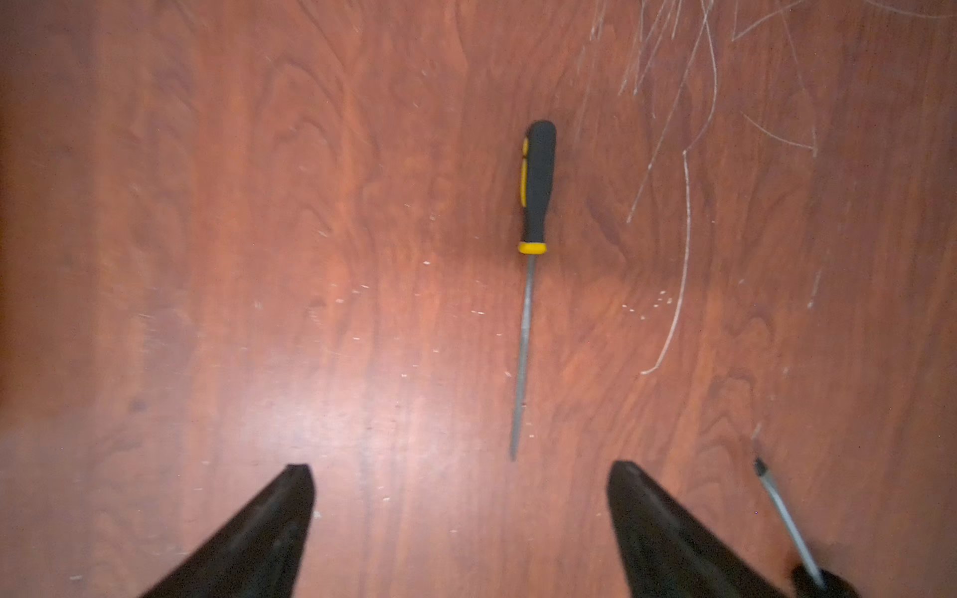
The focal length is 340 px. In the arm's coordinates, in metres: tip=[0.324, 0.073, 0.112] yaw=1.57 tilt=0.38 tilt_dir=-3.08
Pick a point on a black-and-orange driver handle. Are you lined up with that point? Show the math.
Black-and-orange driver handle: pixel (540, 138)
Where the gripper would land: (471, 374)
Gap right in the image ≈ 0.032 m
Gap up in the image ≈ 0.114 m
Image right, in the arm's axes = (cos(yaw), sin(yaw)) = (cos(1.57), sin(1.57)) = (0.001, 1.000)
Image up, in the arm's axes = (-sin(yaw), cos(yaw)) = (-1.000, 0.001)
Move = gap right × image right + gap up × image up = 0.032 × (0.001, 1.000) + 0.114 × (-1.000, 0.001) = (-0.114, 0.032) m
Goal = tip + move = (0.324, 0.073) + (-0.114, 0.032) = (0.210, 0.105) m
Distance to move = √((-0.114)² + 0.032²) = 0.118 m
Lined up (within 0.02 m)? 0.118 ≥ 0.02, so no
